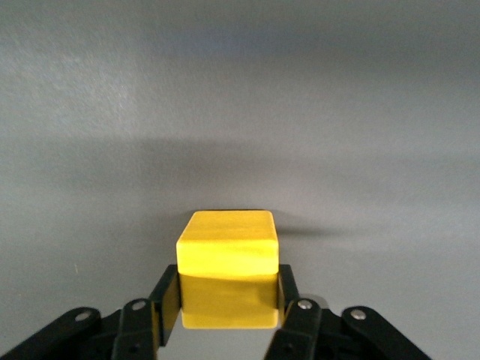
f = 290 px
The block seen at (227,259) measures 2.0 inches across.
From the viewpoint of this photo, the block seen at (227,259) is 5.7 inches away.
